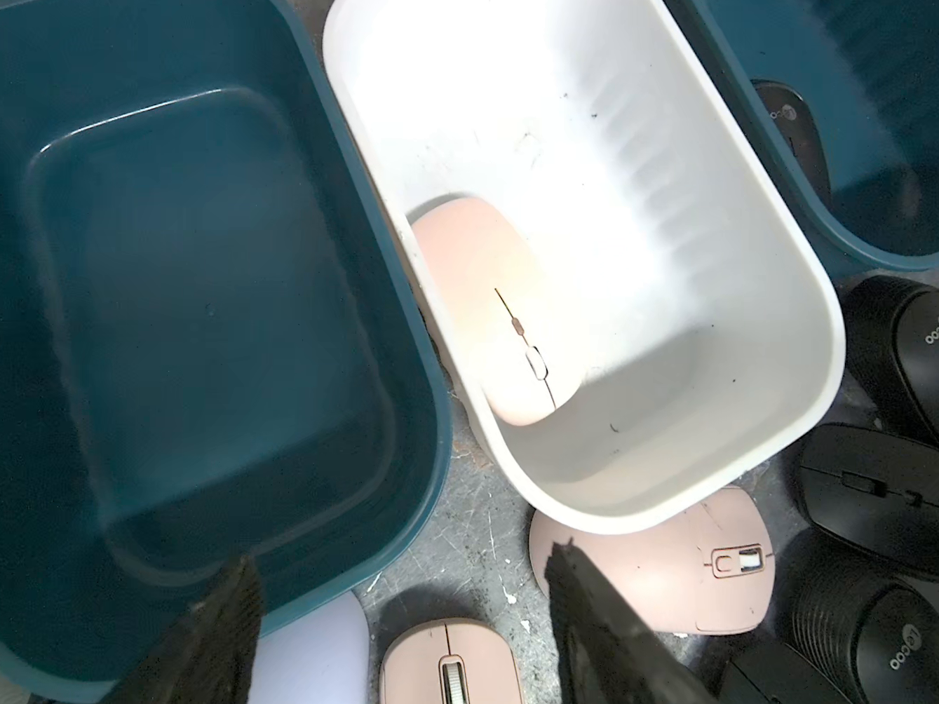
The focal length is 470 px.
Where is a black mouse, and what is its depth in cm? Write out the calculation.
Location: (891, 496)
Endpoints: (881, 558), (922, 443)
Size in the image = sqrt((922 - 881)**2 + (558 - 443)**2) = 122 px
Actual size ~ 5.5 cm
Distance from the camera = focal length * actual size / size in the image = 470 * 5.5 / 122 = 21.2 cm
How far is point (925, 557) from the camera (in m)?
0.218
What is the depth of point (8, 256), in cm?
21.1
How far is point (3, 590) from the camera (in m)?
0.149
